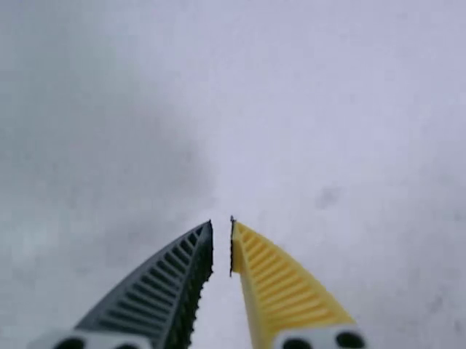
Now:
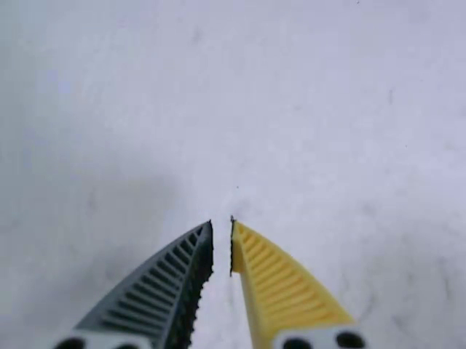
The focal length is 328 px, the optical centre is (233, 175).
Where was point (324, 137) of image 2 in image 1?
[438, 136]
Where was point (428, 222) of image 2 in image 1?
out of view
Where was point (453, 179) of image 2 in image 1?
out of view
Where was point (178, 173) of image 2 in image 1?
[280, 145]
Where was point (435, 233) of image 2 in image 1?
out of view
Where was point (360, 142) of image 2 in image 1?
out of view
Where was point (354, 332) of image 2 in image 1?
on the gripper
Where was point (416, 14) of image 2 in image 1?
out of view
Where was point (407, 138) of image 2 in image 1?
out of view
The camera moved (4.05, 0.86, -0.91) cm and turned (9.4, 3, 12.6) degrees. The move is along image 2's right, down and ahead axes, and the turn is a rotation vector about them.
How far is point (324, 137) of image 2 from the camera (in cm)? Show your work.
In image 1: (438, 136)
Lens distortion: small
With the camera's turn undone = (438, 136) rotated by (-9.4, -3, -12.6) degrees = (405, 150)
Disparity in x = 405 - 324 = 81 px
Pixels from centre = 405 - 233 = 172 px
Depth = (focal length * move right - pixels from centre * move ahead) / disparity = (328 * 4.05 - 172 * (-0.91)) / 81 = (1328.4 - (-156.52)) / 81 = 1484.92 / 81 = 18.3 cm
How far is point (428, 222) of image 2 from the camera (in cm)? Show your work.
In image 1: out of view, so can't triangulate
Depth by eye ~ 18.7 cm
